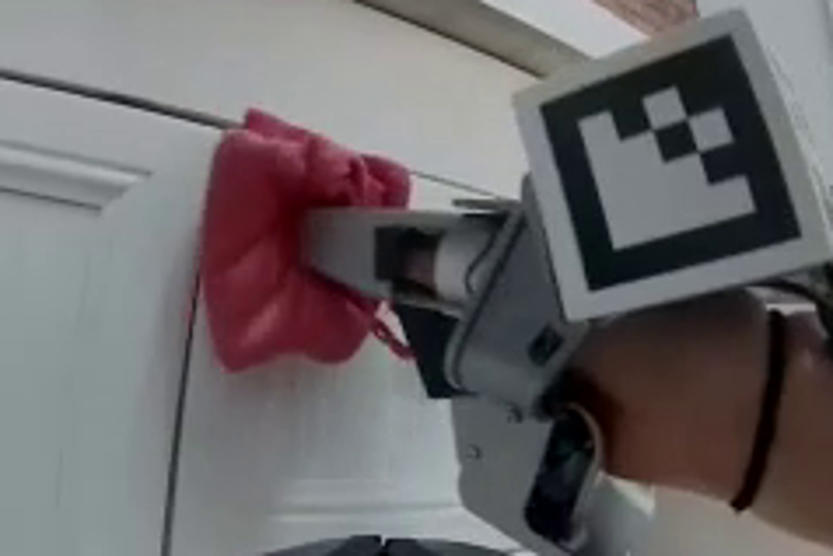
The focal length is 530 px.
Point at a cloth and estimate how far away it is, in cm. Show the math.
Position in the image: (274, 246)
Endpoints: (302, 360), (307, 132)
Size in the image = sqrt((307 - 302)**2 + (360 - 132)**2) = 228 px
Actual size ~ 10.0 cm
Distance = focal length * actual size / size in the image = 530 * 10.0 / 228 = 23.2 cm
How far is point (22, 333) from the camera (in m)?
0.207
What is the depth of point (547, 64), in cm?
31.5
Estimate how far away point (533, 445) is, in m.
0.159
